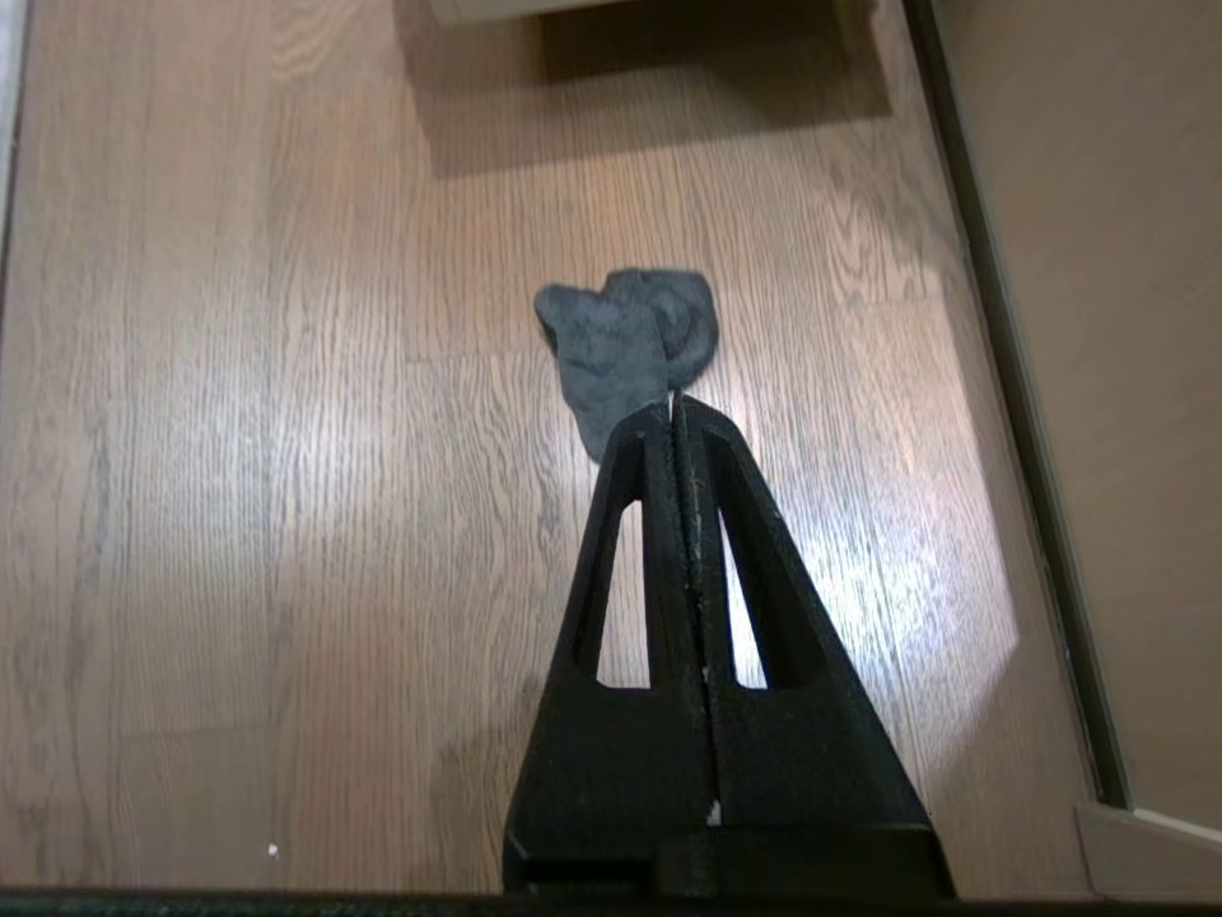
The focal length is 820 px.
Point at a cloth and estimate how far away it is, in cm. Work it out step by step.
Pixel: (623, 336)
Opposite edges: (560, 379), (718, 326)
Span in pixels = √((718 - 560)² + (379 - 326)²) = 167 px
Actual span ≈ 14.0 cm
Depth = focal length × actual span / span in pixels = 820 × 14.0 / 167 = 68.7 cm
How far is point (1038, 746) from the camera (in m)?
0.60
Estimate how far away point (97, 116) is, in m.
0.83
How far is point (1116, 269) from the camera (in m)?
0.50
